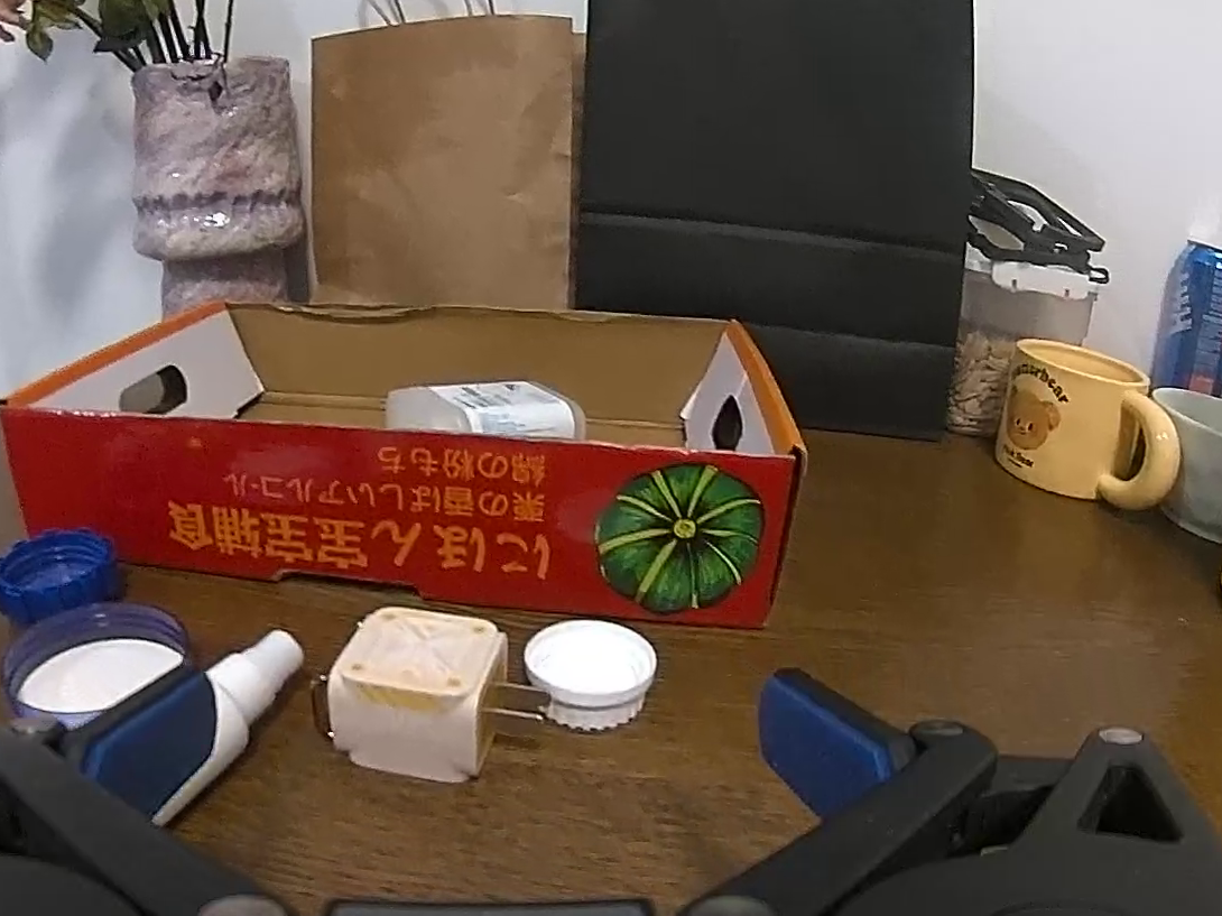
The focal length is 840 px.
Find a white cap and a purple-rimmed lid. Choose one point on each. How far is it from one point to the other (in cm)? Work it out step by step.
White cap: pixel (591, 672), depth ~ 25.0 cm
Purple-rimmed lid: pixel (95, 665), depth ~ 26.4 cm
Offset across the image ~ 16.9 cm
Depth offset = 26.4 - 25.0 = 1.4 cm
Distance = sqrt(offset across the image**2 + depth offset**2) = sqrt(16.9**2 + 1.4**2) = 17.0 cm
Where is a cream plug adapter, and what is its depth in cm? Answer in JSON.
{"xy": [420, 695], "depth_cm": 21.5}
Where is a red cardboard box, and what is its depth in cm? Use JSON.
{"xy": [399, 519], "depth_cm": 30.3}
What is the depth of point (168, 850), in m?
0.064
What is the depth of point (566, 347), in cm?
49.7
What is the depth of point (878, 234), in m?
0.469
